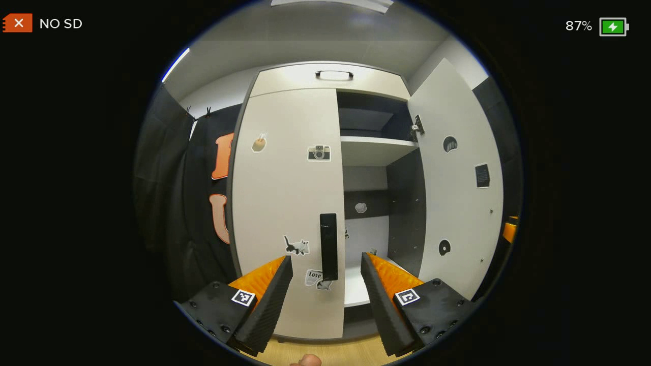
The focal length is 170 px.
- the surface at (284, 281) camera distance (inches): 4.3
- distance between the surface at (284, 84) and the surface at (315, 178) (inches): 12.2
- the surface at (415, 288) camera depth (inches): 2.6
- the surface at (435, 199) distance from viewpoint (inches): 12.3
